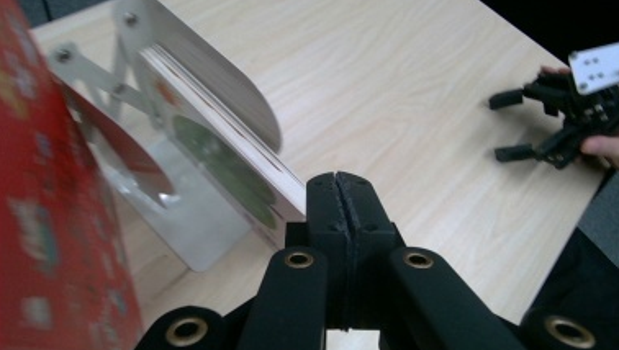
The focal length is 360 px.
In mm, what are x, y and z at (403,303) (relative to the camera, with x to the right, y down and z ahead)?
(17, 23, 64)

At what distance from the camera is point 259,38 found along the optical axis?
46.7 cm

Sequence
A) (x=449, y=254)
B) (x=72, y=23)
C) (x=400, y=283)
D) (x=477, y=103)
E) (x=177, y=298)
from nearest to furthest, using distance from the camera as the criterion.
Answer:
(x=400, y=283)
(x=177, y=298)
(x=449, y=254)
(x=72, y=23)
(x=477, y=103)

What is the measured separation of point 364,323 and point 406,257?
0.073ft

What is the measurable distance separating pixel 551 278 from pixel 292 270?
1.725 ft

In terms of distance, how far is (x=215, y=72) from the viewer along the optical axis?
0.23m

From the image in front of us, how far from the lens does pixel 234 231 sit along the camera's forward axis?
1.125ft

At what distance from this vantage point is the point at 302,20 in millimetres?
499

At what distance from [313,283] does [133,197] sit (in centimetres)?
32.2

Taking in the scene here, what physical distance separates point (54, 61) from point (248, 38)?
278mm

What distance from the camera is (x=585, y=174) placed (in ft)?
1.54

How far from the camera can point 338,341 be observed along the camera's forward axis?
1.039ft

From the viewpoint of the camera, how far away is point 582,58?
374 mm

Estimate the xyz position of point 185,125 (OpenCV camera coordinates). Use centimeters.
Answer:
(-10.3, -4.2, 29.6)

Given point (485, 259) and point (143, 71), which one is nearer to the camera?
point (143, 71)

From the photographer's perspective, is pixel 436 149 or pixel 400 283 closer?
pixel 400 283

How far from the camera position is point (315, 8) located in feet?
1.69

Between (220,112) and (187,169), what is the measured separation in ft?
0.44

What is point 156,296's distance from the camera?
0.997 feet

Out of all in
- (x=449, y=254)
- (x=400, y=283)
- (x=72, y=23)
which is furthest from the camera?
(x=72, y=23)

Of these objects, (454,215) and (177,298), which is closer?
(177,298)

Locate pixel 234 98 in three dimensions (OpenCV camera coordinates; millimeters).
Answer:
(-50, -51, 238)

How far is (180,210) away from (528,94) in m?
0.44
